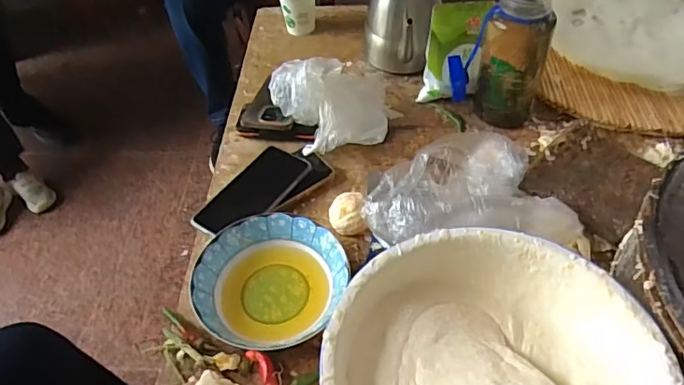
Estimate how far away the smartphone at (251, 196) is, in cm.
70.6
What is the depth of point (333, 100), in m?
0.727
